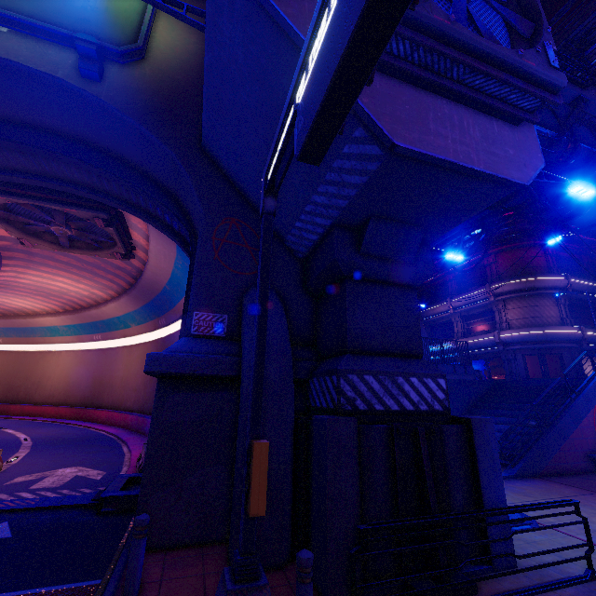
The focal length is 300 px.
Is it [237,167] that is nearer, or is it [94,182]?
[237,167]

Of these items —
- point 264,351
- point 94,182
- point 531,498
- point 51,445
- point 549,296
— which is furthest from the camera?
point 549,296

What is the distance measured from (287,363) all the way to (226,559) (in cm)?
393

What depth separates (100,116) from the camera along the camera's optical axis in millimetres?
9672

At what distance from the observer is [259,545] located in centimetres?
557

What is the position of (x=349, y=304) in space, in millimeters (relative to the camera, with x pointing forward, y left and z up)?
(7289, -1264, -148)

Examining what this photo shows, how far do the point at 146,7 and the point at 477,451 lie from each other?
51.7ft

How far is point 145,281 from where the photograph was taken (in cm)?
2192

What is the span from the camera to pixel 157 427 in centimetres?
671

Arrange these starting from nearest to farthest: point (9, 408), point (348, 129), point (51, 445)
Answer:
point (348, 129), point (51, 445), point (9, 408)

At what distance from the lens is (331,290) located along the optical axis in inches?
327

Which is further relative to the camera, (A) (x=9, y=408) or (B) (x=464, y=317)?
(A) (x=9, y=408)

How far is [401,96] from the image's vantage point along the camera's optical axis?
545cm

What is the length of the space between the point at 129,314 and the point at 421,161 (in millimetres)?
30114

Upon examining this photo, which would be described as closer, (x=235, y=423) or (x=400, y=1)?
(x=400, y=1)

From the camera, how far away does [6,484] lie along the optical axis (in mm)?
10609

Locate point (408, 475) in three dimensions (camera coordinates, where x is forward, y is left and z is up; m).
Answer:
(5.67, -2.10, -3.37)

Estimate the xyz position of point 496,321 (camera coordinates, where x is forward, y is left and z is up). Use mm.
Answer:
(28438, -18973, -2266)

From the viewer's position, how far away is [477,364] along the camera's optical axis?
30.2 meters

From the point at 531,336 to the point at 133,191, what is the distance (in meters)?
30.3

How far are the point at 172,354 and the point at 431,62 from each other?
7817mm

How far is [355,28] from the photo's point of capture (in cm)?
212

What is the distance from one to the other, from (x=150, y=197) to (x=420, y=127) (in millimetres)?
9850
